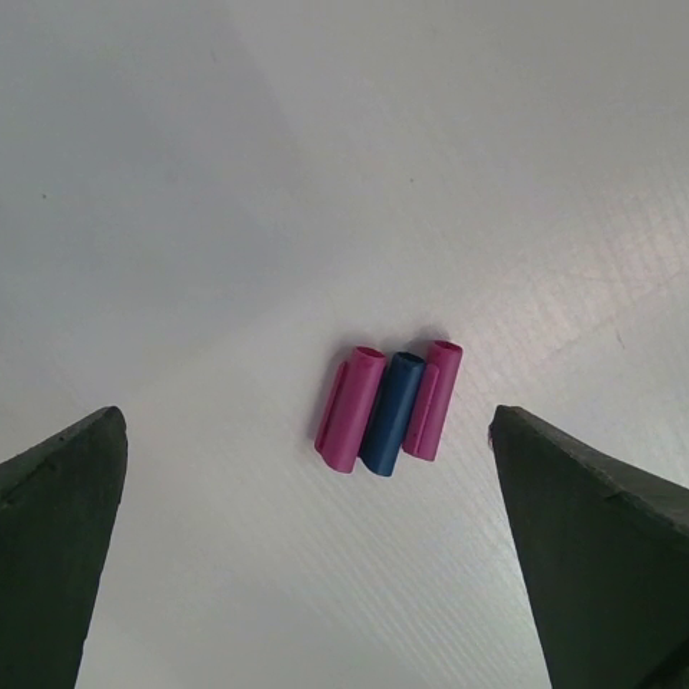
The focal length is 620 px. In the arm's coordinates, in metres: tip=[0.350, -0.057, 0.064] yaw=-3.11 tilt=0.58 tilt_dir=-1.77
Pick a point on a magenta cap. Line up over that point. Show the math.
Magenta cap: at (358, 373)
Where the gripper would land: (288, 351)
Offset right in the image: about 0.022 m
Offset up in the image: about -0.007 m
Image right, in the arm's axes = (cos(yaw), sin(yaw)) = (cos(-3.11), sin(-3.11)) = (-1.000, -0.032)
Image up, in the arm's axes = (-sin(yaw), cos(yaw)) = (0.032, -1.000)
Move = offset right * image right + offset up * image up = 0.022 * (-1.000, -0.032) + (-0.007) * (0.032, -1.000) = (-0.022, 0.006) m
Target = tip + move = (0.350, -0.057) + (-0.022, 0.006) = (0.328, -0.051) m
Distance to move = sqrt((-0.022)^2 + 0.006^2) = 0.023 m
Already lined up (within 0.02 m)? 0.023 >= 0.02, so no
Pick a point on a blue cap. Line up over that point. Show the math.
Blue cap: at (401, 379)
Where the gripper would land: (288, 351)
Offset right in the image: about 0.036 m
Offset up in the image: about -0.009 m
Image right, in the arm's axes = (cos(yaw), sin(yaw)) = (cos(-3.11), sin(-3.11)) = (-1.000, -0.032)
Image up, in the arm's axes = (-sin(yaw), cos(yaw)) = (0.032, -1.000)
Move = offset right * image right + offset up * image up = 0.036 * (-1.000, -0.032) + (-0.009) * (0.032, -1.000) = (-0.036, 0.008) m
Target = tip + move = (0.350, -0.057) + (-0.036, 0.008) = (0.314, -0.049) m
Distance to move = sqrt((-0.036)^2 + 0.008^2) = 0.037 m
Already lined up (within 0.02 m)? 0.037 >= 0.02, so no
